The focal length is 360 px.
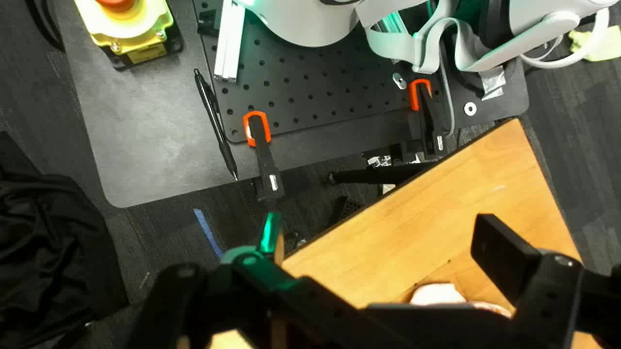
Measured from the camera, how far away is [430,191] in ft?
1.835

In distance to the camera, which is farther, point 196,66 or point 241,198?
point 241,198

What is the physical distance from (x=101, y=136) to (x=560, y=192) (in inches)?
79.09

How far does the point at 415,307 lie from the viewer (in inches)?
3.82

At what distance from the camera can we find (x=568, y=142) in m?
1.774

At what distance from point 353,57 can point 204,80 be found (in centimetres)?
19.0

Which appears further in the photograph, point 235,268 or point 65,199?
point 65,199

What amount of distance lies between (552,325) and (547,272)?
3.3cm

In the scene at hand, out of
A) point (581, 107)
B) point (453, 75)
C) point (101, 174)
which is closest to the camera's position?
point (101, 174)

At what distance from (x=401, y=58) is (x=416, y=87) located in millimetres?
42

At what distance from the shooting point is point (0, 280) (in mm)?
1166

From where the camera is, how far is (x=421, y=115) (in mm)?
476

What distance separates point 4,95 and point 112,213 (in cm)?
52.8

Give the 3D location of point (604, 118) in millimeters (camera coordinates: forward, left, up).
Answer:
(1826, -1498, 297)

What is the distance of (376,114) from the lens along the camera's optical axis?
0.477 m

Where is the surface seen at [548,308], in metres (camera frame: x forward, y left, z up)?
(0.086, -0.057, -0.032)

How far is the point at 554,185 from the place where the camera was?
1.758m

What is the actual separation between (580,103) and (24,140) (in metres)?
2.419

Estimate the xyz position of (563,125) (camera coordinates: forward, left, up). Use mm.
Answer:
(1765, -1244, 253)

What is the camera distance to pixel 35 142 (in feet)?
4.065

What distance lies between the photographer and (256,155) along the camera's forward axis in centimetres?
44.2

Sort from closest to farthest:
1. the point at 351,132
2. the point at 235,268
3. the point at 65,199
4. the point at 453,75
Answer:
1. the point at 235,268
2. the point at 351,132
3. the point at 453,75
4. the point at 65,199
